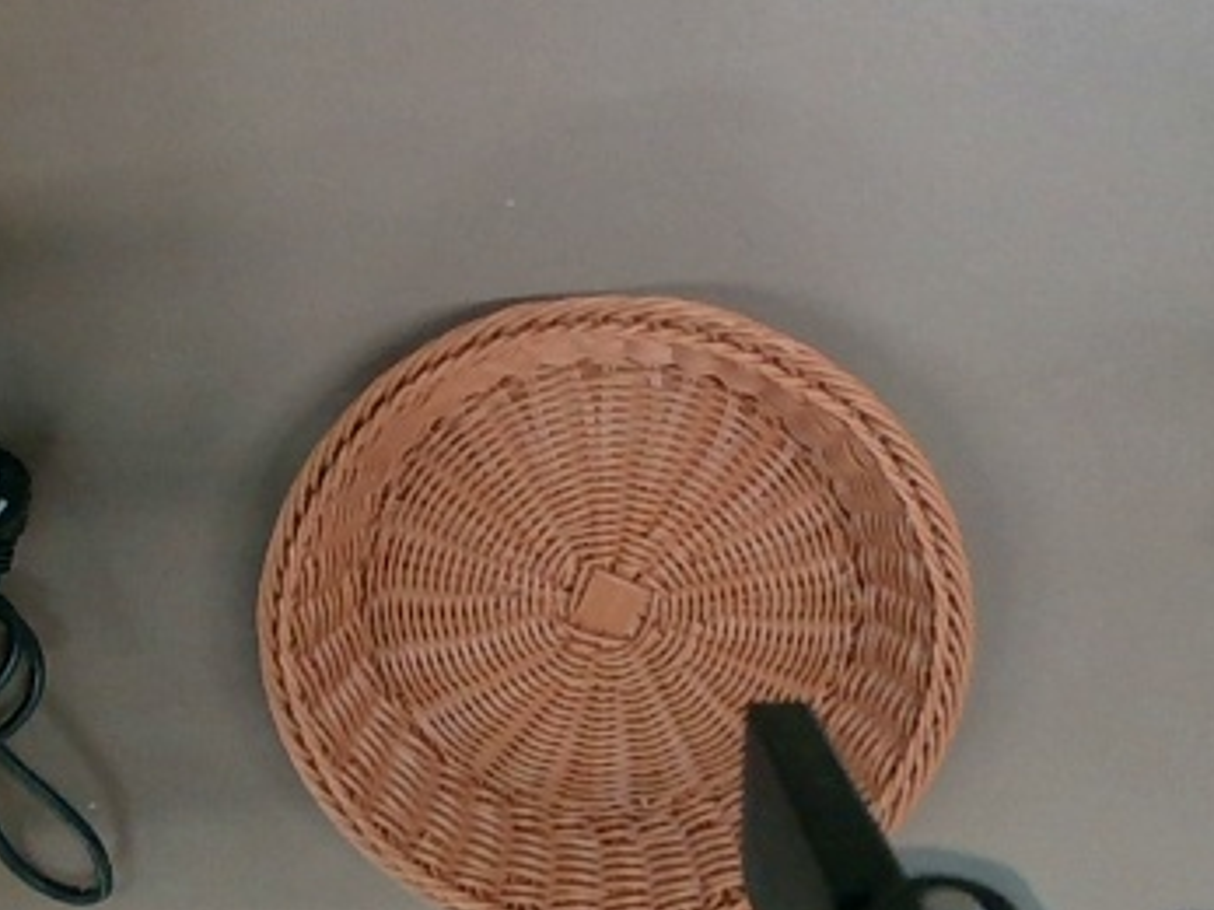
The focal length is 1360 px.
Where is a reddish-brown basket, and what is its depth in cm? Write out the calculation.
Location: (610, 523)
Endpoints: (325, 809), (897, 424)
Apparent size = √((897 - 325)² + (809 - 424)²) = 689 px
True size ≈ 29.0 cm
Depth = focal length × true size / apparent size = 1360 × 29.0 / 689 = 57.2 cm
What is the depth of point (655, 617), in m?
0.597
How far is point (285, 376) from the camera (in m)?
0.594
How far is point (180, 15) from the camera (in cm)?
56.3
